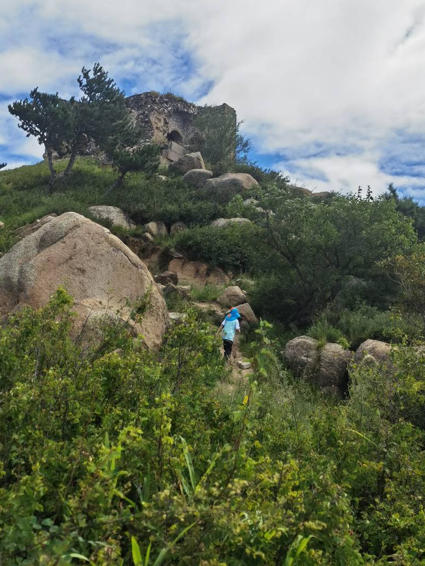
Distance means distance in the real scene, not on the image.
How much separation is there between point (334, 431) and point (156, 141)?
4159 centimetres

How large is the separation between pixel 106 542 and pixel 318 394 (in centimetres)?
852

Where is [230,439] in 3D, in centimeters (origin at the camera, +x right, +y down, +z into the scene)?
(12, 114, 385)

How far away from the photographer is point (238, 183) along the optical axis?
32.3 m

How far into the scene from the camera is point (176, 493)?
8.88 feet

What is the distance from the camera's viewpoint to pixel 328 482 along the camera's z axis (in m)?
2.96

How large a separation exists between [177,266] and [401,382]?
16.7 m

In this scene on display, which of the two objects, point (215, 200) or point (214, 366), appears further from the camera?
point (215, 200)

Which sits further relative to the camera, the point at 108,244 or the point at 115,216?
the point at 115,216

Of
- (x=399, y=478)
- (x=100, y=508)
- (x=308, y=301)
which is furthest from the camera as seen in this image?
(x=308, y=301)

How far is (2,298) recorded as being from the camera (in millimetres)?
10555

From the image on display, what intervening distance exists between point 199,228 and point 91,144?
17262mm

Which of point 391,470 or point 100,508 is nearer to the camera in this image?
point 100,508

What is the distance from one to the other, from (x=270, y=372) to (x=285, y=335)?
688cm

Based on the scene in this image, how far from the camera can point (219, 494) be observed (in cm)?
250

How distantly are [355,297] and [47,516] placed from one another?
15.6m

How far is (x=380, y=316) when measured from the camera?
49.6 feet

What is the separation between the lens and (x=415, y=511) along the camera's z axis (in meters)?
3.46

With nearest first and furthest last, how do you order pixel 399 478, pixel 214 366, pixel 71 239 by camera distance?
pixel 399 478
pixel 214 366
pixel 71 239

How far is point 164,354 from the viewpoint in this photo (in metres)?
4.71

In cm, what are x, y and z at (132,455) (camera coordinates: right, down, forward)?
(-46, 98, 292)

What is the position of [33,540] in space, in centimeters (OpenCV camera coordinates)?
(-71, 102, 197)

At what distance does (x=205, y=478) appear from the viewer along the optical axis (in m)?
2.87
